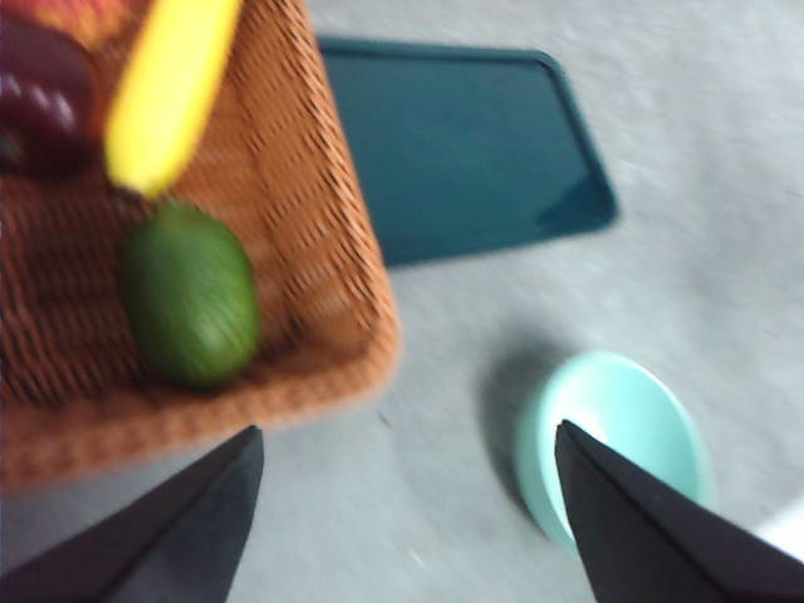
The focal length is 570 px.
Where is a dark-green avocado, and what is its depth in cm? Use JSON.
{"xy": [191, 294], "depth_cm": 23.5}
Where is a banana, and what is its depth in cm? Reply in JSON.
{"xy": [167, 89], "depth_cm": 27.2}
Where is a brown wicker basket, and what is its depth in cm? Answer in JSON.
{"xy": [320, 258], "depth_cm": 29.2}
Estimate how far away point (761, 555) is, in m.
0.073
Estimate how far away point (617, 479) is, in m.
0.094
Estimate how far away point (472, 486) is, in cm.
33.4
